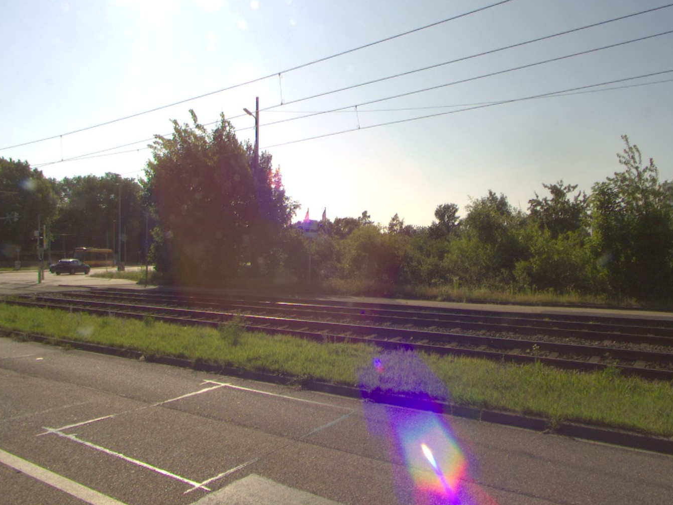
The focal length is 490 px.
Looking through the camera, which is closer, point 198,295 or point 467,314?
point 467,314

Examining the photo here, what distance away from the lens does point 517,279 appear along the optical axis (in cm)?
2081

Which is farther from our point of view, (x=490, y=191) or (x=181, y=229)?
(x=490, y=191)

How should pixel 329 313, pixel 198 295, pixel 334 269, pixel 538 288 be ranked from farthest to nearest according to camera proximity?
pixel 334 269 > pixel 198 295 > pixel 538 288 > pixel 329 313

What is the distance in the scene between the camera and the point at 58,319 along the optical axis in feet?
38.6

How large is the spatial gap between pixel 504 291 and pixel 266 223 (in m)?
14.9

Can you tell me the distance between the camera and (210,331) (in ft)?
33.6

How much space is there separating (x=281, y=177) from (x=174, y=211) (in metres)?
8.55

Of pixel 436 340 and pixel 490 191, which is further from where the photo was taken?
pixel 490 191

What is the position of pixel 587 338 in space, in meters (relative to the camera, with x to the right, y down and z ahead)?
(5.40, 1.78, 10.65)

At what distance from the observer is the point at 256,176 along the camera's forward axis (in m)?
29.8

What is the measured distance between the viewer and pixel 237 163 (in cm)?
2856

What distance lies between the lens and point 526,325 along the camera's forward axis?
12839 mm

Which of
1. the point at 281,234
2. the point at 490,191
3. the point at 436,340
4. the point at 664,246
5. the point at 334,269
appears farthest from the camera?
the point at 490,191

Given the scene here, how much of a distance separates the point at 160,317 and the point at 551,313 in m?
11.7

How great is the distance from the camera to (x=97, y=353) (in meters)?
8.47

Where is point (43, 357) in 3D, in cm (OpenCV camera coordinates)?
(-480, 164, 802)

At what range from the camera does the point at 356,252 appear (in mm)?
26075

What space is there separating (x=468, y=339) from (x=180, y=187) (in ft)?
83.4

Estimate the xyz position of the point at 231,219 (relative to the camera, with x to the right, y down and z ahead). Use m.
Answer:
(-6.54, -1.96, 30.72)

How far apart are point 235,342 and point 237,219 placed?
22.8 m

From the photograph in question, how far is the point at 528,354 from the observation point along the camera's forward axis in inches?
357

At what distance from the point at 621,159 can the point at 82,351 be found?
18330mm
